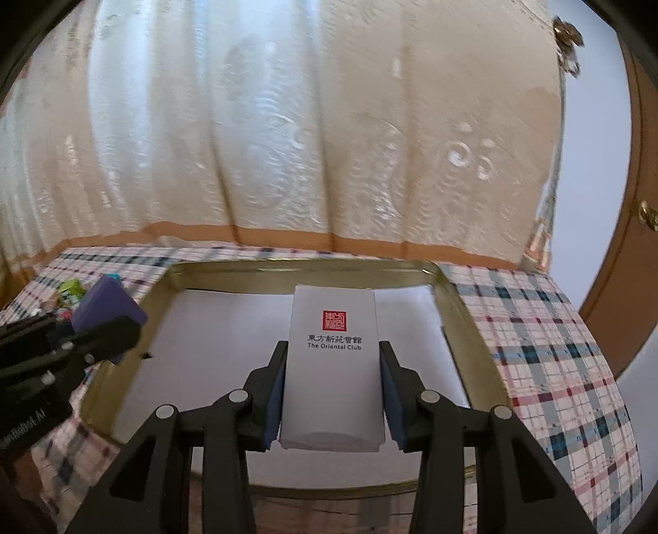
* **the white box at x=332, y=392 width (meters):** 0.04
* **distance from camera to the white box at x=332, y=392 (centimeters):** 9
